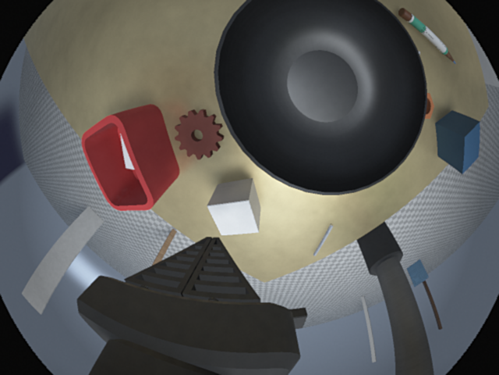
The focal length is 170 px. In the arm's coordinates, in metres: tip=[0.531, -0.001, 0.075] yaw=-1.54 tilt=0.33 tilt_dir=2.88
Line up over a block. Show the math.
Block: pixel (235, 207)
Spot straight below the gripper: (224, 211)
Error right in the picture ≈ 0.011 m
Error up in the picture ≈ 0.006 m
Picture right, in the arm's axes = (cos(yaw), sin(yaw)) = (cos(-1.54), sin(-1.54)) = (0.031, -1.000)
Picture up, in the arm's axes = (-sin(yaw), cos(yaw)) = (1.000, 0.031)
Move = error right × picture right + error up × picture up = 0.011 × (0.031, -1.000) + 0.006 × (1.000, 0.031) = (0.006, -0.011) m
Goal = tip + move = (0.531, -0.001) + (0.006, -0.011) = (0.537, -0.012) m
Length of the move = √(0.006² + (-0.011)²) = 0.013 m
Lined up to begin with (within 0.02 m)? 0.013 < 0.02, so yes
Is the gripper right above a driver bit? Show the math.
Driver bit: pixel (323, 239)
Spot straight below the gripper: (224, 211)
Error right in the picture ≈ 0.135 m
Error up in the picture ≈ -0.086 m
Picture right, in the arm's axes = (cos(yaw), sin(yaw)) = (cos(-1.54), sin(-1.54)) = (0.031, -1.000)
Picture up, in the arm's axes = (-sin(yaw), cos(yaw)) = (1.000, 0.031)
Move = error right × picture right + error up × picture up = 0.135 × (0.031, -1.000) + (-0.086) × (1.000, 0.031) = (-0.082, -0.138) m
Goal = tip + move = (0.531, -0.001) + (-0.082, -0.138) = (0.449, -0.139) m
Length of the move = √((-0.082)² + (-0.138)²) = 0.161 m
Lined up (within 0.02 m)? 0.161 ≥ 0.02, so no
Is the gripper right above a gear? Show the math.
Gear: pixel (207, 130)
Spot straight below the gripper: (224, 211)
Error right in the picture ≈ -0.021 m
Error up in the picture ≈ 0.075 m
Picture right, in the arm's axes = (cos(yaw), sin(yaw)) = (cos(-1.54), sin(-1.54)) = (0.031, -1.000)
Picture up, in the arm's axes = (-sin(yaw), cos(yaw)) = (1.000, 0.031)
Move = error right × picture right + error up × picture up = -0.021 × (0.031, -1.000) + 0.075 × (1.000, 0.031) = (0.074, 0.023) m
Goal = tip + move = (0.531, -0.001) + (0.074, 0.023) = (0.605, 0.022) m
Length of the move = √(0.074² + 0.023²) = 0.077 m
Lined up (within 0.02 m)? 0.077 ≥ 0.02, so no
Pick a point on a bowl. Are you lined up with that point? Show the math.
Bowl: pixel (321, 91)
Spot straight below the gripper: (224, 211)
Error right in the picture ≈ 0.095 m
Error up in the picture ≈ 0.116 m
Picture right, in the arm's axes = (cos(yaw), sin(yaw)) = (cos(-1.54), sin(-1.54)) = (0.031, -1.000)
Picture up, in the arm's axes = (-sin(yaw), cos(yaw)) = (1.000, 0.031)
Move = error right × picture right + error up × picture up = 0.095 × (0.031, -1.000) + 0.116 × (1.000, 0.031) = (0.119, -0.091) m
Goal = tip + move = (0.531, -0.001) + (0.119, -0.091) = (0.650, -0.092) m
Length of the move = √(0.119² + (-0.091)²) = 0.150 m
Lined up (within 0.02 m)? 0.150 ≥ 0.02, so no
